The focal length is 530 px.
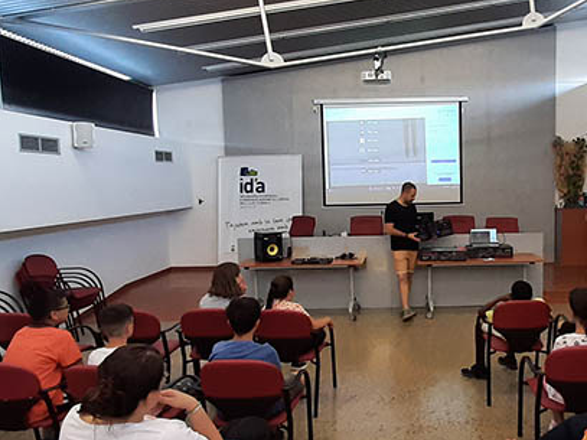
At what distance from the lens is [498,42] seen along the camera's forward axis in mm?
9073

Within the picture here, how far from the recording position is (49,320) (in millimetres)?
3172

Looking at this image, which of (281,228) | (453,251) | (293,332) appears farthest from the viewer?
(281,228)

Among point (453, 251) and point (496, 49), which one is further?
point (496, 49)

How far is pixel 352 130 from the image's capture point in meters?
9.08

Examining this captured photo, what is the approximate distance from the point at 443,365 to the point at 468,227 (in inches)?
150

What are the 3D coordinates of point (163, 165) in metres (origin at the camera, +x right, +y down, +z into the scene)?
(-2.04, -0.87, 8.74)

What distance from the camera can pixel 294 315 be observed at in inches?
141

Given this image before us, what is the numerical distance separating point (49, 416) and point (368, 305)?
4.28 meters

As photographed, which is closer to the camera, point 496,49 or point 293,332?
point 293,332

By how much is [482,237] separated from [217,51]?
4631 millimetres

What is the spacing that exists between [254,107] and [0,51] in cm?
443

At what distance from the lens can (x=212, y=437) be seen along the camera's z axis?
188 cm

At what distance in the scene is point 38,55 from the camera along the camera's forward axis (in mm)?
6577

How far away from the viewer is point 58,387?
9.78 ft

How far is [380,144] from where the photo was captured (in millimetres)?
8933

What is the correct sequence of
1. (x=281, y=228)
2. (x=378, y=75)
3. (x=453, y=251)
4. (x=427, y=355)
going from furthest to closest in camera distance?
(x=281, y=228) > (x=378, y=75) > (x=453, y=251) > (x=427, y=355)

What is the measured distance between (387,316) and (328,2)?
3.79 m

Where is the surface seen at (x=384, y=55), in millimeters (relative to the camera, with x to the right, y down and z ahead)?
(1576, -2806, 8960)

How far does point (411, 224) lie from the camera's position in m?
5.96

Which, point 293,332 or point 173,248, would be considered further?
point 173,248

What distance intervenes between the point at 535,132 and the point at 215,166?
5.77 m

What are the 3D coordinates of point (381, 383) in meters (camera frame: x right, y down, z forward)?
(0.72, 1.31, 4.18)
